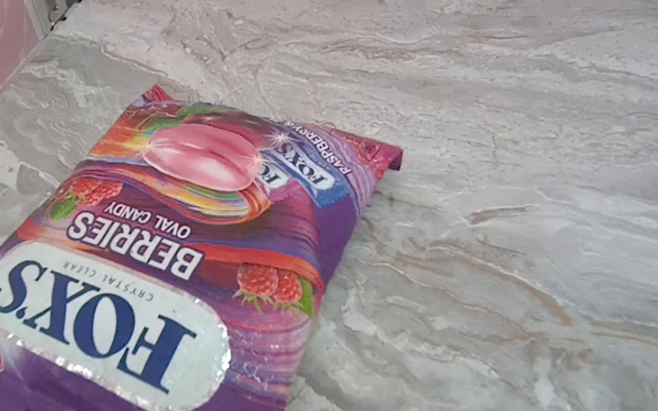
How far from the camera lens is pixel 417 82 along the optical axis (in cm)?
30.6

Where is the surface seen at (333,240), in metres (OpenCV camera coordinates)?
(0.000, 0.012, 0.207)

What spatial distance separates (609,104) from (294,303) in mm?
188

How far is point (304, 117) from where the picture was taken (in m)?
0.29

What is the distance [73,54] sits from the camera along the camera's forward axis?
34.2cm

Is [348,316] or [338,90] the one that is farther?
[338,90]

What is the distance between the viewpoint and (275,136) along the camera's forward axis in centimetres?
22.6

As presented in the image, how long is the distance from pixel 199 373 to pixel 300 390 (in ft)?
0.12

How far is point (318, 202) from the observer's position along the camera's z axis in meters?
0.21

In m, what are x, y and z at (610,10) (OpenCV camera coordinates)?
(0.152, -0.102, 0.347)

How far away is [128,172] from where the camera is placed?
0.690 ft

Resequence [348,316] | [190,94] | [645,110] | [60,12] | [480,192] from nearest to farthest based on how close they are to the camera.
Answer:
1. [348,316]
2. [480,192]
3. [645,110]
4. [190,94]
5. [60,12]

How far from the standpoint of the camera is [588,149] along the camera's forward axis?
267 millimetres

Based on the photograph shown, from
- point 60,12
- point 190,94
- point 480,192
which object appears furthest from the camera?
point 60,12

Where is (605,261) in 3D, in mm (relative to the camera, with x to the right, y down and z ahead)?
(96, 19, 224)

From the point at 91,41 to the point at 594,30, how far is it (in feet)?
0.98

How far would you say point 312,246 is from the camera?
19.7cm

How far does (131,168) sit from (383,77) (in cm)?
15.4

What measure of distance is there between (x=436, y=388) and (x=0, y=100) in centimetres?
28.3

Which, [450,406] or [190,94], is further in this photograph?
[190,94]

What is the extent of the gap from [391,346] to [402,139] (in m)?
0.11

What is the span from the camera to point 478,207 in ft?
0.80

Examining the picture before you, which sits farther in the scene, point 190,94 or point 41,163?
point 190,94
